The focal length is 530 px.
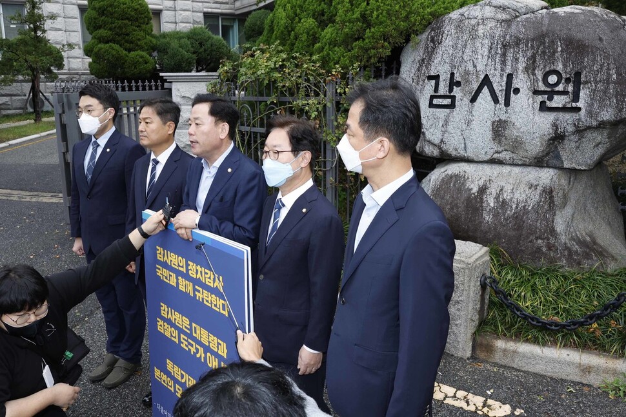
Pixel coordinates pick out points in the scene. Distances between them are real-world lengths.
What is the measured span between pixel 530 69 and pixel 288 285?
293 cm

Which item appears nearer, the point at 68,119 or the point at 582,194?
the point at 582,194

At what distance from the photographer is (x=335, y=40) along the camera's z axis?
16.5ft

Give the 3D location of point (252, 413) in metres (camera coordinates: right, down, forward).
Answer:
(-0.13, 0.44, 1.14)

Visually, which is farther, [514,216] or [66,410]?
[514,216]

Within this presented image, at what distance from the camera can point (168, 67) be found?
14.7 meters

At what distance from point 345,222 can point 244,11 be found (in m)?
18.2

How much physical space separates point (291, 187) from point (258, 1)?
3.96 metres

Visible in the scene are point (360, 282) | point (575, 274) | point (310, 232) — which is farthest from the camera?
point (575, 274)

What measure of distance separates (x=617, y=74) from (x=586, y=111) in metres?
0.33

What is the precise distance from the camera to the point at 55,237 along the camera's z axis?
21.9ft

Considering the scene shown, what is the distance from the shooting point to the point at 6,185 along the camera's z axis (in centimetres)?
936

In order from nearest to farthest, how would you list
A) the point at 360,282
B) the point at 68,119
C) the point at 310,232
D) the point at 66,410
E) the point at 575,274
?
1. the point at 360,282
2. the point at 310,232
3. the point at 66,410
4. the point at 575,274
5. the point at 68,119

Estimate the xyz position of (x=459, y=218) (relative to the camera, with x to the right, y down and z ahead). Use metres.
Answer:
(1.29, 0.09, 4.69)

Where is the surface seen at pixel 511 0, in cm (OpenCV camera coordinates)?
(168, -177, 452)

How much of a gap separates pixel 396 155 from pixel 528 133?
273cm

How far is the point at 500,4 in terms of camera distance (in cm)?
447

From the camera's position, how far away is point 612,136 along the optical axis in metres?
4.19

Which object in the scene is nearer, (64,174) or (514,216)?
(514,216)

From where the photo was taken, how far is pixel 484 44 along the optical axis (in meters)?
4.44

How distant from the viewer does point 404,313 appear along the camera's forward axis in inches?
73.2

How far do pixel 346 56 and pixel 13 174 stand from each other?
7.96 meters

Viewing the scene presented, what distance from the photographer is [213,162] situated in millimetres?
3119
